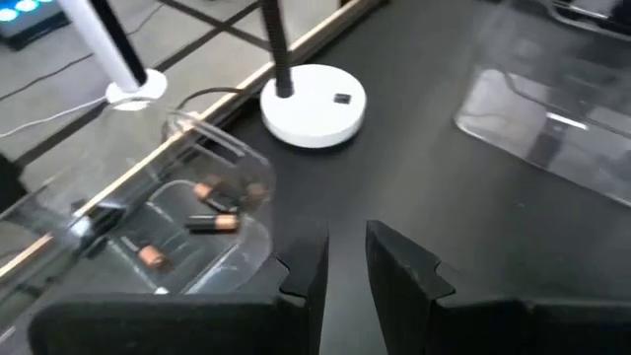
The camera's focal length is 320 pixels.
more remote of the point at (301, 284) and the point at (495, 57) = point at (495, 57)
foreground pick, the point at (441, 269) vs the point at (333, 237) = point at (441, 269)
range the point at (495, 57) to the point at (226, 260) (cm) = 49.2
